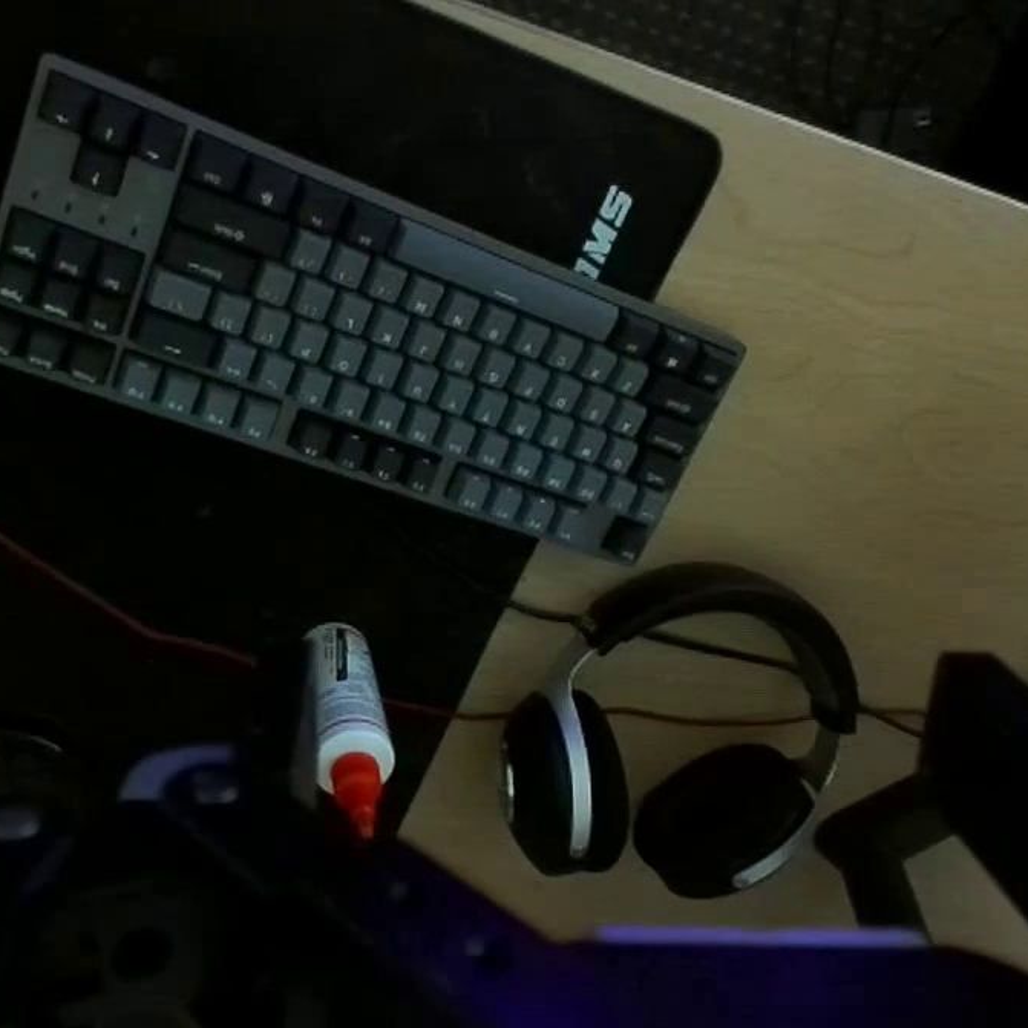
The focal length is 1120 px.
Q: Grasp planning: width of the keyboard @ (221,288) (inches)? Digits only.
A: 5
